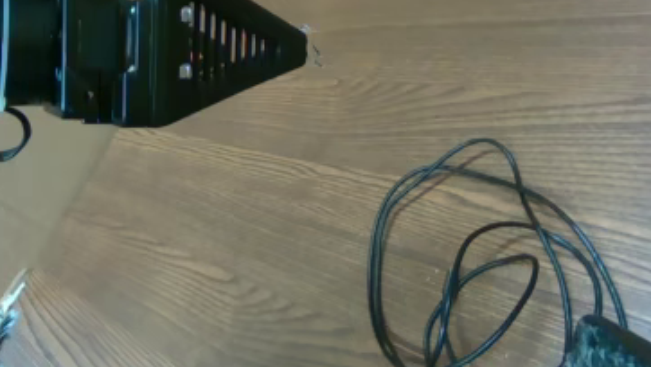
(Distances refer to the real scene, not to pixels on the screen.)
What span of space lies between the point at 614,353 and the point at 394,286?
49.7 centimetres

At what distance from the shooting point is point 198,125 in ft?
2.98

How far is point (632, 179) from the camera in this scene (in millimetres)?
502

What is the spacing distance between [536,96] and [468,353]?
0.846 ft

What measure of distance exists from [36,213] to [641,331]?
0.91 meters

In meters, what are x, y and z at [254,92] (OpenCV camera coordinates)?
(-0.108, -0.137, 0.865)

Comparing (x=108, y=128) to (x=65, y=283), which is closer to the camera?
(x=65, y=283)

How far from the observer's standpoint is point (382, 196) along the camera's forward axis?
0.64 metres

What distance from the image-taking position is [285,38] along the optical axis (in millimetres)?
243

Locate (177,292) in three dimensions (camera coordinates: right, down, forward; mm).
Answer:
(-191, 138, 750)

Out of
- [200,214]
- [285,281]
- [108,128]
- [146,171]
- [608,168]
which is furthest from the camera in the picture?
[108,128]

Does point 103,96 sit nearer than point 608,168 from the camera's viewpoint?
Yes

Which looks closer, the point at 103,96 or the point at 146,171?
the point at 103,96

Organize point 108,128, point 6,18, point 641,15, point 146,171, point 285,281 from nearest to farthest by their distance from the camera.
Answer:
point 6,18
point 641,15
point 285,281
point 146,171
point 108,128

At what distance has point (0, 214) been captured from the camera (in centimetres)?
94.3

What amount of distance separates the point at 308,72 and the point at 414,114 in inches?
8.21

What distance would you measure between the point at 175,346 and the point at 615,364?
2.227ft

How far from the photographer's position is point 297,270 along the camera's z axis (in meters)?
0.66

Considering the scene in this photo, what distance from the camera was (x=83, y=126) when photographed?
3.349 ft

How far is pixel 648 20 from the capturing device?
1.836 feet

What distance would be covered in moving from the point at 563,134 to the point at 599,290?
15.2 cm

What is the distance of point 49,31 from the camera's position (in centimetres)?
21.7

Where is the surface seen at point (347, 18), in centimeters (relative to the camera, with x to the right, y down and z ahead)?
(3.1, -23.6, 82.3)
